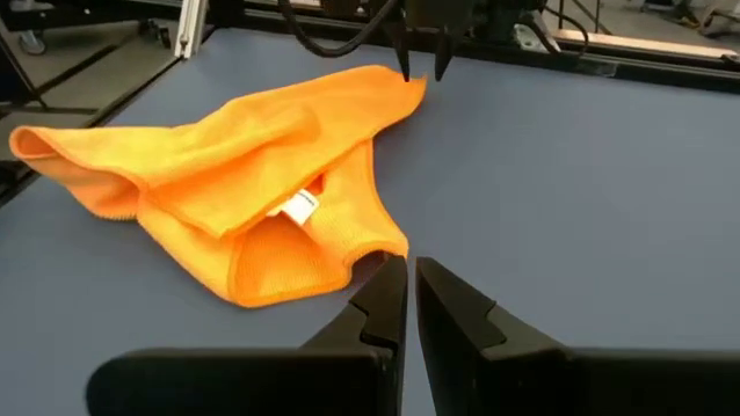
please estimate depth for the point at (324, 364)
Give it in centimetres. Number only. 3.5
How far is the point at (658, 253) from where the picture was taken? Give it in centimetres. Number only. 27.5
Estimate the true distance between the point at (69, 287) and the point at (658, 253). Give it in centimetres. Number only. 39.2
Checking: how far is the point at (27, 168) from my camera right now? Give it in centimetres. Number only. 28.6
